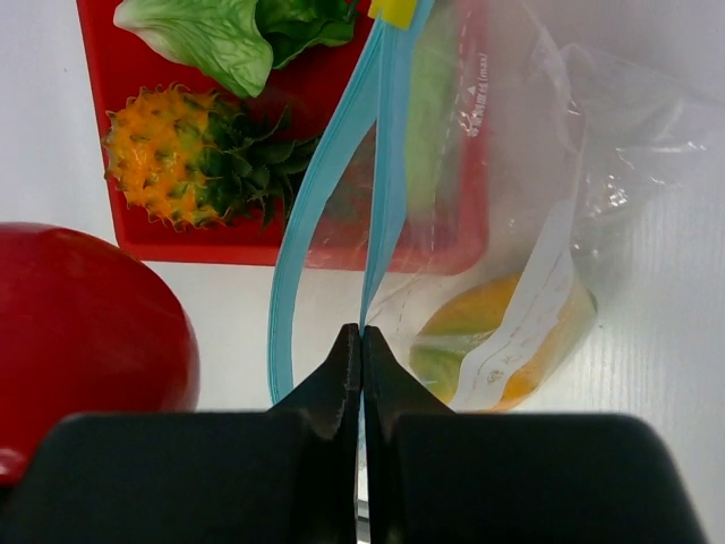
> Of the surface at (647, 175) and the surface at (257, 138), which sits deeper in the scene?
the surface at (257, 138)
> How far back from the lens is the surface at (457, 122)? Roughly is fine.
11 inches
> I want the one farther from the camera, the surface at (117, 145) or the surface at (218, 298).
the surface at (218, 298)
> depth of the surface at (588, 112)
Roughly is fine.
10 inches
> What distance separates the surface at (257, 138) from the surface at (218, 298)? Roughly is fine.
7 inches
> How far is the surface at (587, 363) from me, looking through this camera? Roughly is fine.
11 inches
